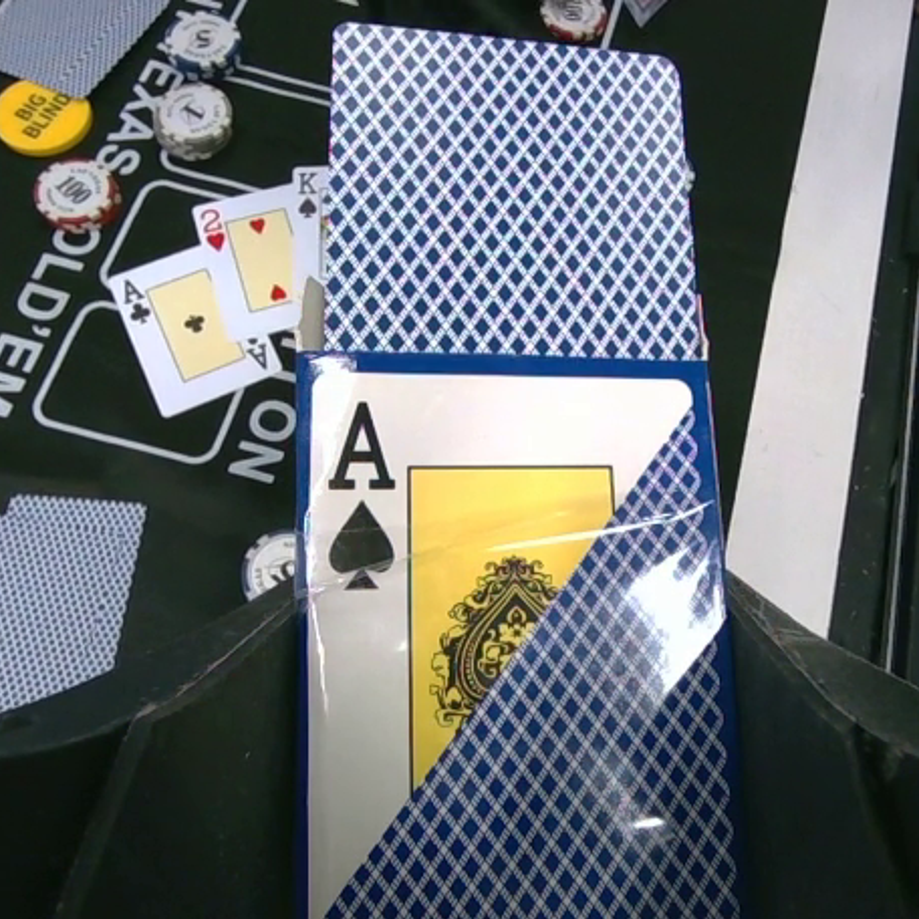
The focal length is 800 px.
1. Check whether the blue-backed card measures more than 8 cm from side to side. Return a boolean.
False
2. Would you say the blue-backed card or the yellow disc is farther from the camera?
The yellow disc
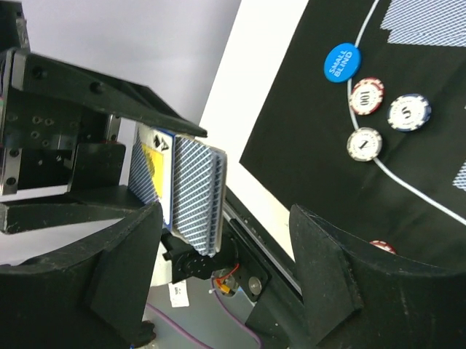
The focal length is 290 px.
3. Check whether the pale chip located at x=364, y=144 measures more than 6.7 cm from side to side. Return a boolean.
False
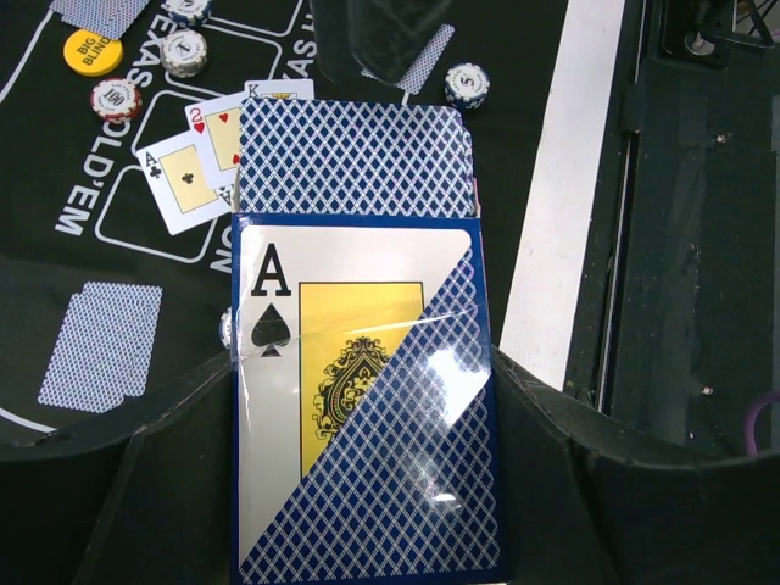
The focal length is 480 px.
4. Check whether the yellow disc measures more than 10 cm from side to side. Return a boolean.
False
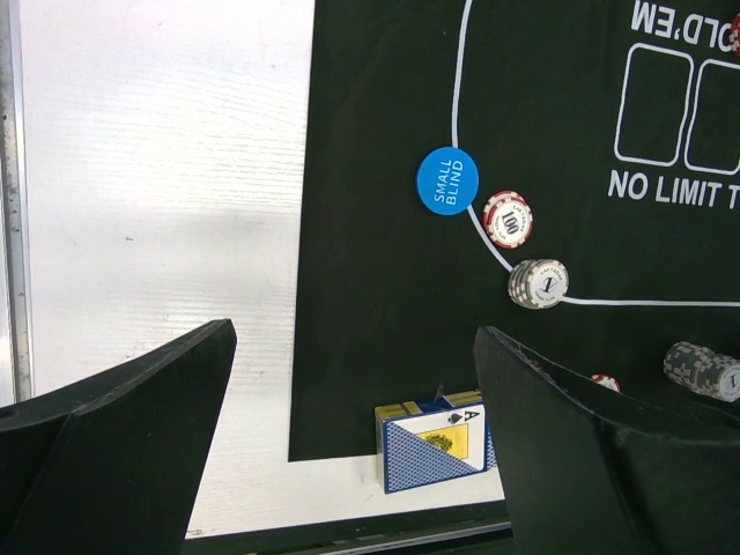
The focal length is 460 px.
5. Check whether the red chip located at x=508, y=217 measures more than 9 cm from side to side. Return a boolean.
False
